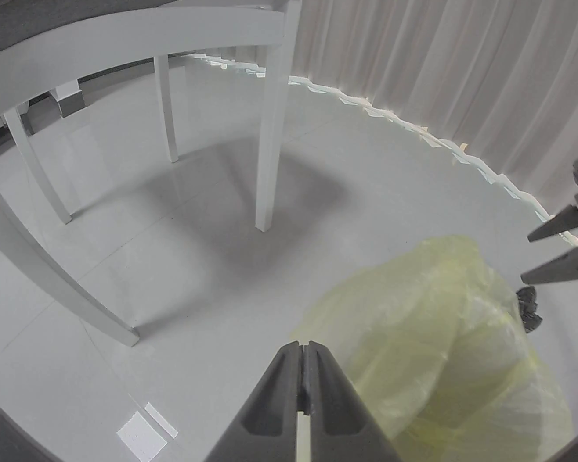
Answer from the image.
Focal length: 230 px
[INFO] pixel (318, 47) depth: 1.107 metres
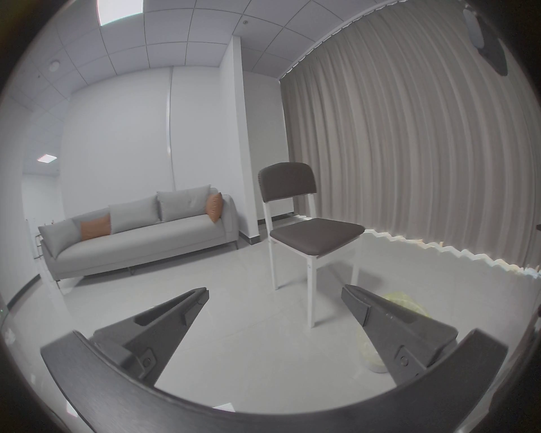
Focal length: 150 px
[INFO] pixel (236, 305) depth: 0.808 metres
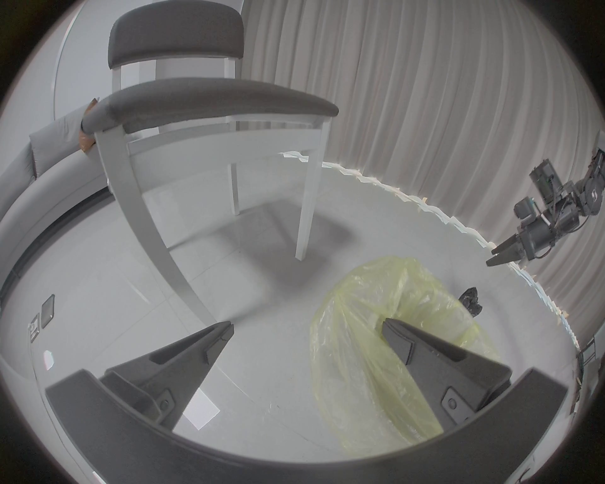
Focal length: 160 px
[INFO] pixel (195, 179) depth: 0.931 metres
